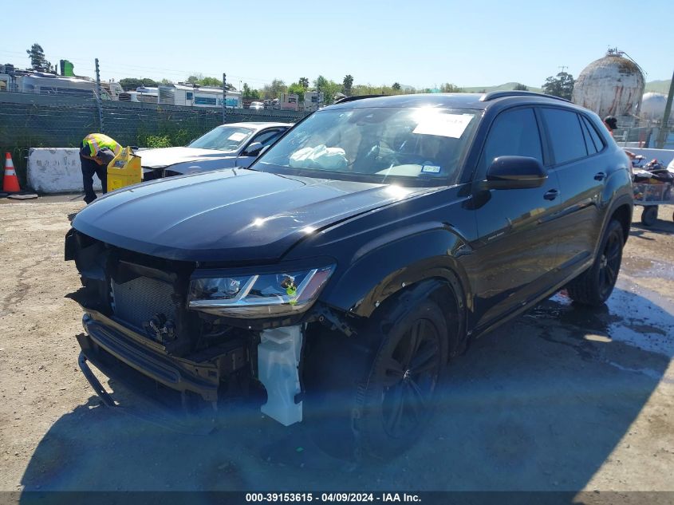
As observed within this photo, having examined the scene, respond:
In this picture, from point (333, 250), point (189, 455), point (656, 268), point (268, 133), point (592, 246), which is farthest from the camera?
point (268, 133)

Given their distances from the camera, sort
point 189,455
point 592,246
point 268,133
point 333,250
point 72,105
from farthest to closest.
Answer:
point 72,105
point 268,133
point 592,246
point 189,455
point 333,250

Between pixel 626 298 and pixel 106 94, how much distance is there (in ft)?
60.2

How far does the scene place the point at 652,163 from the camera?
1035 centimetres

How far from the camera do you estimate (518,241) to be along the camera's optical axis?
324 centimetres

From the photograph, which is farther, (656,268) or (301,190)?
(656,268)

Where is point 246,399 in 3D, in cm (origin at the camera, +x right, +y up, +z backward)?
(-39, -64, -223)

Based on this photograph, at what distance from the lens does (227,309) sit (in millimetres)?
2043

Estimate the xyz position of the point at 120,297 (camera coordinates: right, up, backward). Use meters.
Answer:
(-1.12, -0.24, -2.64)

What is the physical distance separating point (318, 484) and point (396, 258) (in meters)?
1.18

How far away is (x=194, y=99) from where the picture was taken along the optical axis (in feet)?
108

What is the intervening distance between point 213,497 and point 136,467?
493 mm

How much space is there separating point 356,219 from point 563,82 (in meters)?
77.1

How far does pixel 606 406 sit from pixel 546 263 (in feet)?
3.33

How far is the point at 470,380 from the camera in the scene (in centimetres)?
356

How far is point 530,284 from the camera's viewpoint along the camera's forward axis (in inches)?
139

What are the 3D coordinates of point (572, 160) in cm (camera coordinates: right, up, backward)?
(187, 73, -407)

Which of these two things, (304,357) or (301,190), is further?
(301,190)

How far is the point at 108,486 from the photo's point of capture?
2.49m

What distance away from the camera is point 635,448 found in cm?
291

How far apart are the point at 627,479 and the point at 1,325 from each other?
14.9 ft

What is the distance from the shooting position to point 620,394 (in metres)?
3.48
